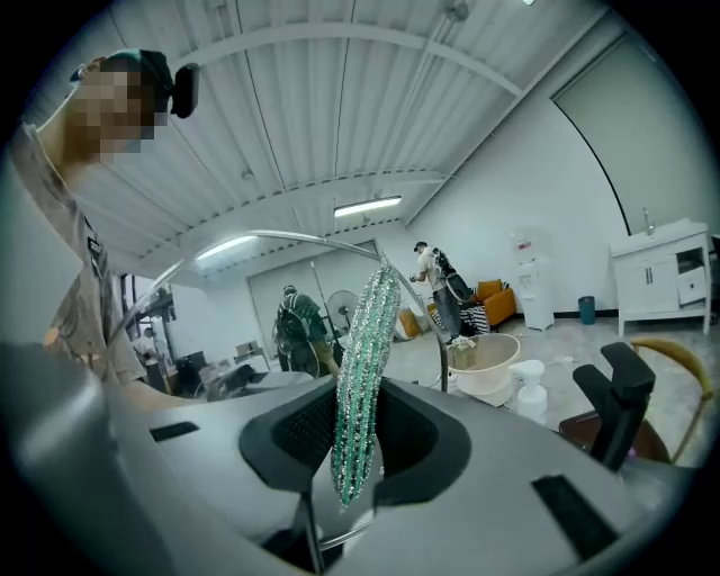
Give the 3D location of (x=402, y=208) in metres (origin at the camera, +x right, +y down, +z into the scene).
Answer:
(1.029, -2.100, 3.873)

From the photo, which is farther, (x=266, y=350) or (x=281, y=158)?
(x=266, y=350)

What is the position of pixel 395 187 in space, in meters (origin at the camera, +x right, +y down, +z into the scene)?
(0.665, -2.028, 2.892)

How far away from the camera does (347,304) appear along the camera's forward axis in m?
3.41

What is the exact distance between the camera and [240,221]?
2127 millimetres

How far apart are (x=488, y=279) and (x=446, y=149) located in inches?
92.35

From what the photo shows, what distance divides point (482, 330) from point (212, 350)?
5942 millimetres

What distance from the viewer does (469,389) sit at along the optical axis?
1066 mm

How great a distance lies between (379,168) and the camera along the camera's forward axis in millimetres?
2243

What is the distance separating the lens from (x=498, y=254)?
7.541 ft

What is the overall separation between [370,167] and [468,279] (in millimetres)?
2759

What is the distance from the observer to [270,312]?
3.93 meters

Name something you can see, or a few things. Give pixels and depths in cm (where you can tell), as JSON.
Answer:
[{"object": "green glittery scrub cloth", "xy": [363, 378]}, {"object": "lid", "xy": [270, 243], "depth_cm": 339.2}]

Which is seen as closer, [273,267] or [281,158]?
[281,158]

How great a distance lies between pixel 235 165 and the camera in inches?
52.99

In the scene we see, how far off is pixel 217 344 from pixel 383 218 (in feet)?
17.76

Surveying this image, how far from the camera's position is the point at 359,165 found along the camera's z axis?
2087mm

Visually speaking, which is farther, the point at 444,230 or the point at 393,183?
the point at 444,230
